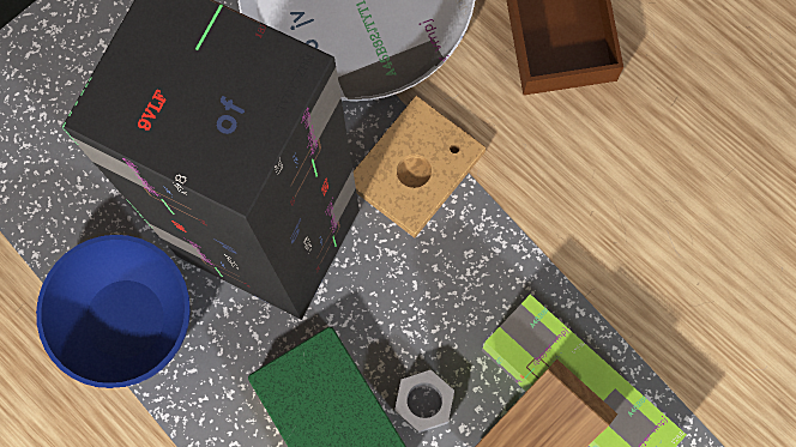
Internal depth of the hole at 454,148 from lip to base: 8 mm
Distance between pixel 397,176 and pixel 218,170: 264 mm
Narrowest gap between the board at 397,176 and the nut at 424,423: 84 mm
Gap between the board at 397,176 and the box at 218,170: 8 mm
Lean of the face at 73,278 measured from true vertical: 31°
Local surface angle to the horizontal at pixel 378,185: 0°
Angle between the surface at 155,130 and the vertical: 90°
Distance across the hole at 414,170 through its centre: 22 mm
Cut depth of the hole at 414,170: 8 mm
